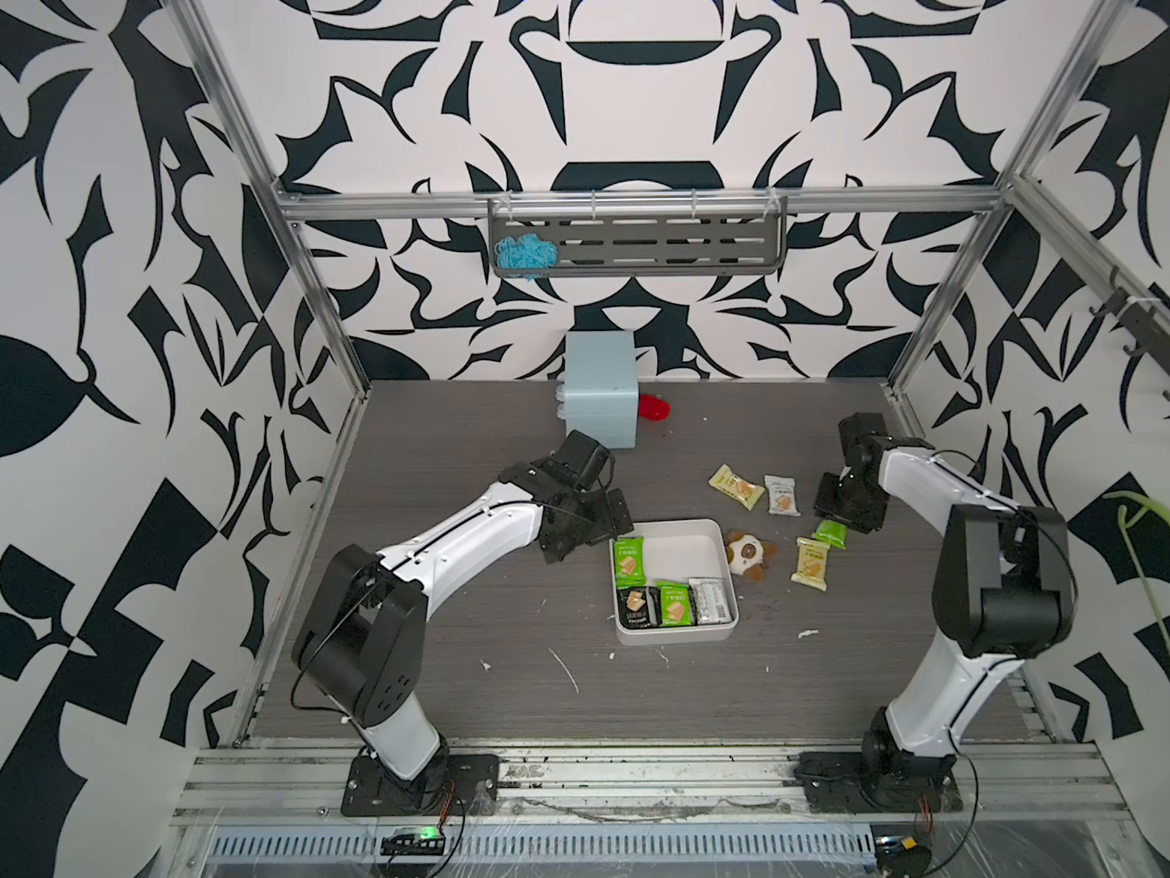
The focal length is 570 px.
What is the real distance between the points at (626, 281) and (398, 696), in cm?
82.5
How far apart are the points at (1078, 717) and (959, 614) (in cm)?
52.0
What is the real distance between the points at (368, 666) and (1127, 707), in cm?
91.3
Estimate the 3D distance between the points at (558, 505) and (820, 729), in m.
0.517
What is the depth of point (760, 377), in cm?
125.0
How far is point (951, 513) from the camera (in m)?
0.536
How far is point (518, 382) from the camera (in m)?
1.252
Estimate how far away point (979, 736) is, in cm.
78.9
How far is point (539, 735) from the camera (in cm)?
79.3
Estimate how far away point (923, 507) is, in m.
0.625
